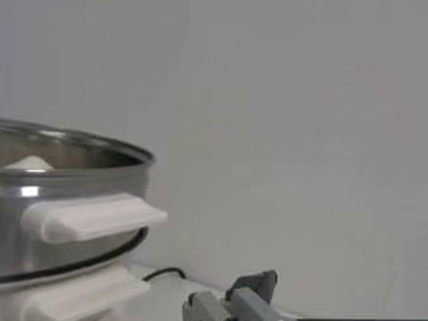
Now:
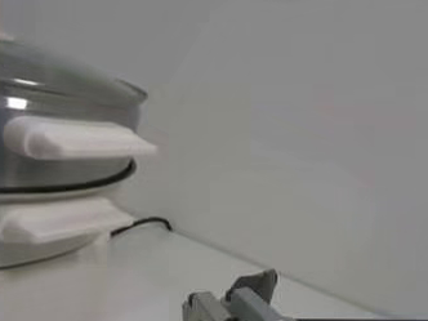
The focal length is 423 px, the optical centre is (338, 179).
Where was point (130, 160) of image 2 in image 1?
[143, 226]
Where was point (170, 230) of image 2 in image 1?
[184, 278]
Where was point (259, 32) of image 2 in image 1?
[255, 76]
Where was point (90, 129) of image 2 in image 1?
[102, 205]
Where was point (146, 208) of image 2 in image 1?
[160, 259]
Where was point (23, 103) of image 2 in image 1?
[36, 190]
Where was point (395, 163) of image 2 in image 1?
[401, 192]
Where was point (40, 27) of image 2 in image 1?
[43, 90]
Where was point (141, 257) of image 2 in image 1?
[158, 310]
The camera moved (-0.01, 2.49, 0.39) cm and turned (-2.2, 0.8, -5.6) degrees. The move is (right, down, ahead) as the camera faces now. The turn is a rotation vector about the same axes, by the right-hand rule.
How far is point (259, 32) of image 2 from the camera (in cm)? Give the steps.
Same point in image 1: (255, 76)
Lens distortion: small
Without the rotation = (255, 76) rotated by (2.2, -0.8, 5.6) degrees = (259, 50)
Disparity in y = 50 − 32 = 18 px
Pixels from centre = 50 − 179 = -129 px
Depth = (focal length × move down − pixels from centre × move ahead) / disparity = (423 × 2.49 − (-129) × 0.39) / 18 = (1053.27 − (-50.31)) / 18 = 1103.58 / 18 = 61.3 cm
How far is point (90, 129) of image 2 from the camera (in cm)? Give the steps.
Same point in image 1: (102, 205)
Lens distortion: small
Without the rotation = (102, 205) rotated by (2.2, -0.8, 5.6) degrees = (94, 165)
Disparity in y = 165 − 129 = 36 px
Pixels from centre = 165 − 179 = -14 px
Depth = (focal length × move down − pixels from centre × move ahead) / disparity = (423 × 2.49 − (-14) × 0.39) / 36 = (1053.27 − (-5.46)) / 36 = 1058.73 / 36 = 29.4 cm
